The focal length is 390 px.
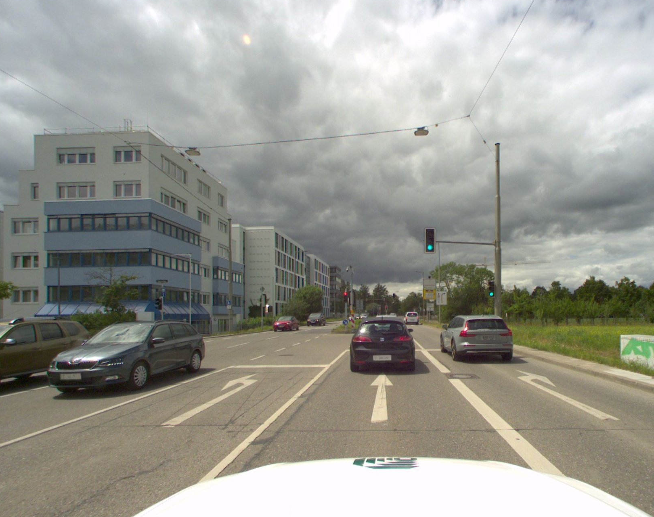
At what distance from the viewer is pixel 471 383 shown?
25.6ft

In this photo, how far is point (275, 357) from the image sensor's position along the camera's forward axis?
553 inches

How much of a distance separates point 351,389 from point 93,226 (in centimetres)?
4492

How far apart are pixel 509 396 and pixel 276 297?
75.9 metres

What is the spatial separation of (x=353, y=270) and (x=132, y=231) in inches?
910

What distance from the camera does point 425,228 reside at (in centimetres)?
2109

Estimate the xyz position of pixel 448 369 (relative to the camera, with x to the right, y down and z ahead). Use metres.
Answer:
(3.29, 2.93, 9.92)

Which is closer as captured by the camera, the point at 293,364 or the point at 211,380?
the point at 211,380

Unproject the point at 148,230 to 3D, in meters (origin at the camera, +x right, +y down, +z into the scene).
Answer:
(-17.81, -2.60, 43.56)

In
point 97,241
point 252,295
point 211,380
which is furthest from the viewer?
point 252,295

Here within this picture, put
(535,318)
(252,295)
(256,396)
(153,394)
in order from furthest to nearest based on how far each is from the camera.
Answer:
(252,295)
(535,318)
(153,394)
(256,396)

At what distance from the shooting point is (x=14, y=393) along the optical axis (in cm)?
919

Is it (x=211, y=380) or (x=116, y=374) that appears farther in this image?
(x=211, y=380)

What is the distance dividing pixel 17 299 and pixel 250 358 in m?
43.9

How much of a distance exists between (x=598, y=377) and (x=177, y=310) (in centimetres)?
4416

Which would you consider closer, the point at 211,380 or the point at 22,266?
the point at 211,380

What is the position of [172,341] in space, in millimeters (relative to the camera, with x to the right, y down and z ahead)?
(-3761, 2095, 10198)

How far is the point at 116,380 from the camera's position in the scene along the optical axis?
28.7 ft

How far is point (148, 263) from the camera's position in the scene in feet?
142

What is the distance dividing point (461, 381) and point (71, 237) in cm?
4711

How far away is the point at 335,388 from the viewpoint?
25.5 feet

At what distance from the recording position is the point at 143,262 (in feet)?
160

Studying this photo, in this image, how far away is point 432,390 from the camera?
24.4ft
